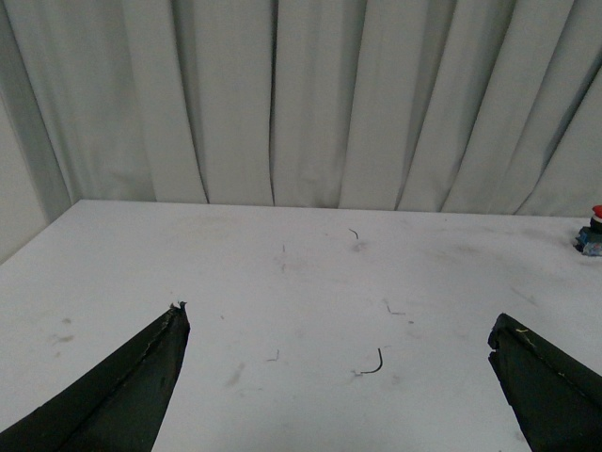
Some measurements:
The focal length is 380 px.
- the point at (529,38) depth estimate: 50 centimetres
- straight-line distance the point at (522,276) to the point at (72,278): 64 centimetres
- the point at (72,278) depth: 51 centimetres
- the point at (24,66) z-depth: 57 centimetres
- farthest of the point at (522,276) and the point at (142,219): The point at (142,219)
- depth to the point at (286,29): 52 centimetres
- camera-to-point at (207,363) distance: 40 centimetres
